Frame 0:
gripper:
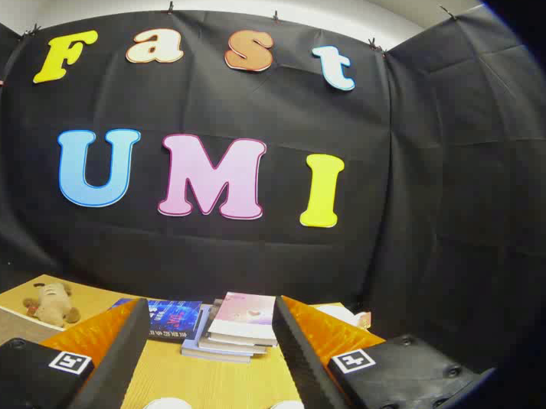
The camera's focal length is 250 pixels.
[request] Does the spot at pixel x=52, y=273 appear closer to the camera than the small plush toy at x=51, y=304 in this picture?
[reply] No
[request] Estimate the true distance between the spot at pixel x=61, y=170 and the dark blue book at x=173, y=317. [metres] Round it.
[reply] 0.77
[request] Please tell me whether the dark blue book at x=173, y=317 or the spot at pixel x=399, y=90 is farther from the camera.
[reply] spot at pixel x=399, y=90
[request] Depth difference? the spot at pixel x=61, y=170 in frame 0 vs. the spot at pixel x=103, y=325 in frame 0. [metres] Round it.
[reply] 0.62
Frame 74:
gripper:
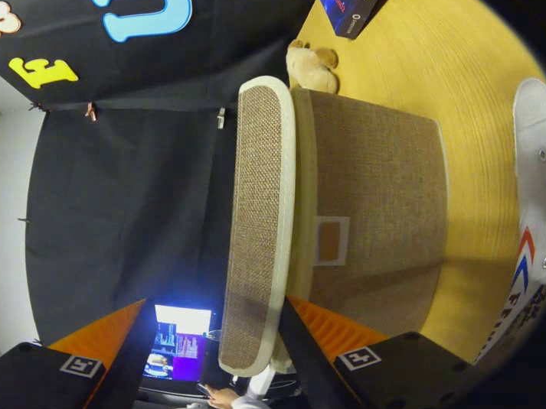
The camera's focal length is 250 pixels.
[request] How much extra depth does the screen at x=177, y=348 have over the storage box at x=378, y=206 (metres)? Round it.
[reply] 0.78
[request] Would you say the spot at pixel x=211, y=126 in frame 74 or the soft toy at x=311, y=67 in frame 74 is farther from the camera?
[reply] spot at pixel x=211, y=126 in frame 74
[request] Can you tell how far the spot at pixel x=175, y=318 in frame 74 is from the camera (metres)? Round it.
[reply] 0.95
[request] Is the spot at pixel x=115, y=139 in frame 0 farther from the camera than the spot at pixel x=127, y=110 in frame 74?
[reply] No
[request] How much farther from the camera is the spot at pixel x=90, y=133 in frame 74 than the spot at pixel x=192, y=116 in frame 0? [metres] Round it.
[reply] 0.22
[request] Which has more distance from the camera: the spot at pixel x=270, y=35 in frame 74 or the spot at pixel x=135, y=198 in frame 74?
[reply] spot at pixel x=135, y=198 in frame 74
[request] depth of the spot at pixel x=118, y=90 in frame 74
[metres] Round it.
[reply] 0.97
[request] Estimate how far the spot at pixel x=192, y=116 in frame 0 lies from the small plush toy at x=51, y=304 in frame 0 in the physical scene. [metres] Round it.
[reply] 0.84
